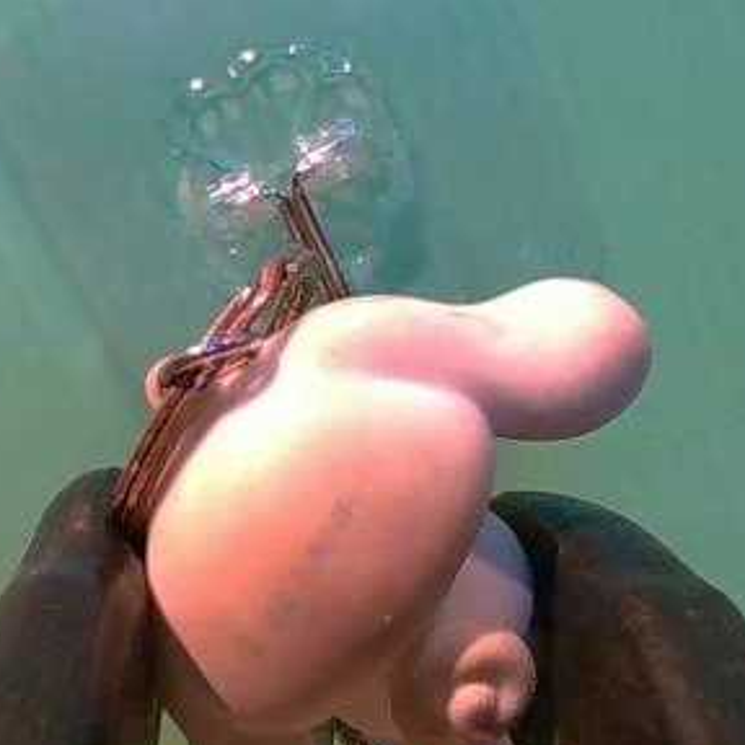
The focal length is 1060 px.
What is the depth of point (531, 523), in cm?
8.9
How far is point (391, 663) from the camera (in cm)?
8.0
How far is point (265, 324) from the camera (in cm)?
8.8
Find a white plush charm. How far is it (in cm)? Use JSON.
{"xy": [337, 578], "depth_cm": 7.4}
